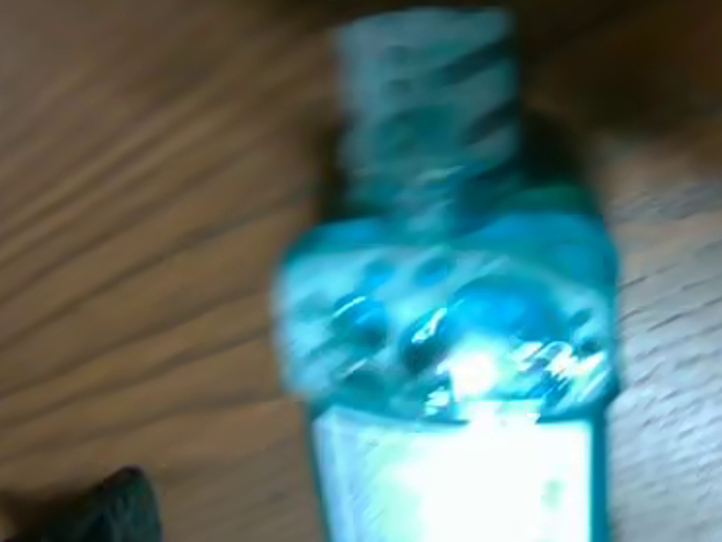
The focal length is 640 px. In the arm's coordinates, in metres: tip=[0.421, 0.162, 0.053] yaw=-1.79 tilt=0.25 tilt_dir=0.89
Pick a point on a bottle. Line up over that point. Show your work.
Bottle: at (447, 353)
Where the gripper would land: (466, 439)
Offset right in the image ~ -0.004 m
Offset up in the image ~ 0.017 m
Image right, in the arm's axes = (cos(yaw), sin(yaw)) = (cos(-1.79), sin(-1.79)) = (-0.217, -0.976)
Image up, in the arm's axes = (-sin(yaw), cos(yaw)) = (0.976, -0.217)
Move = offset right * image right + offset up * image up = -0.004 * (-0.217, -0.976) + 0.017 * (0.976, -0.217) = (0.017, 0.000) m
Target = tip + move = (0.421, 0.162) + (0.017, 0.000) = (0.438, 0.162) m
Distance to move = sqrt(0.017**2 + 0.000**2) = 0.017 m
Lined up before the move (within 0.02 m)? 0.017 < 0.02, so yes
